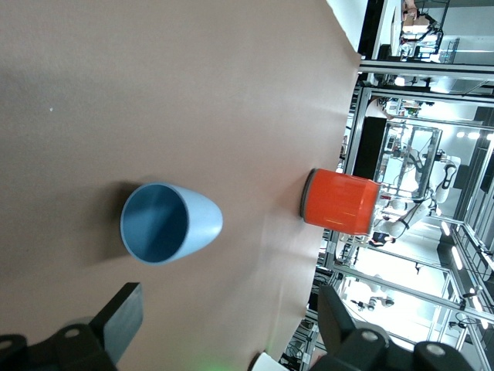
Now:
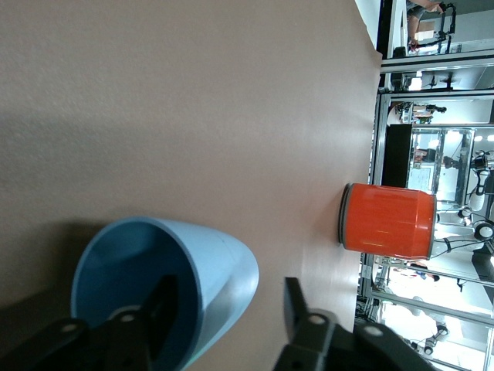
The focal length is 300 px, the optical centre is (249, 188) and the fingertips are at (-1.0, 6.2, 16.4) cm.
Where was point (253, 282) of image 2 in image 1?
[215, 229]
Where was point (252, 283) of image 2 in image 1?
[214, 229]
